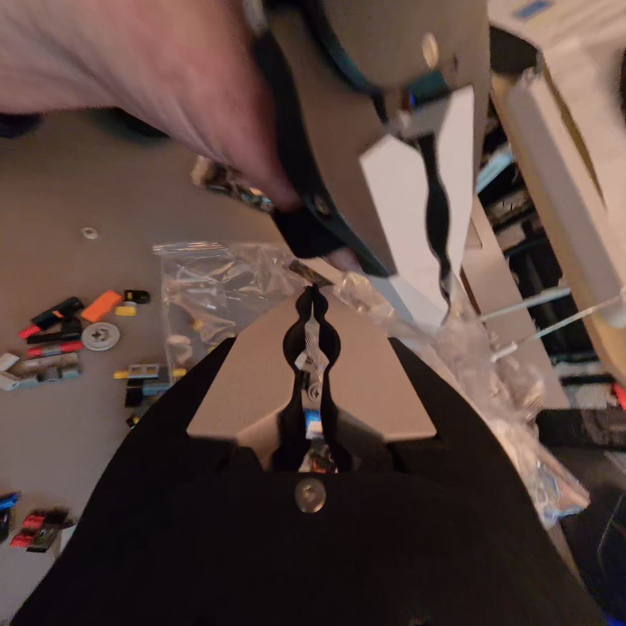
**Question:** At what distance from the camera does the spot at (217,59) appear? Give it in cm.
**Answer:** 7.1

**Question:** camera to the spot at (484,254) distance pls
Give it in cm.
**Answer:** 47.3

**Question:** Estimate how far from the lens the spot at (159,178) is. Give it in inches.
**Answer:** 8.8

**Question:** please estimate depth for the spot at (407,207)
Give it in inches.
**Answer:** 3.4

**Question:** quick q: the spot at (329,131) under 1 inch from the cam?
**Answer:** nope

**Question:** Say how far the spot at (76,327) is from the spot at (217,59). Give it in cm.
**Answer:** 17.1

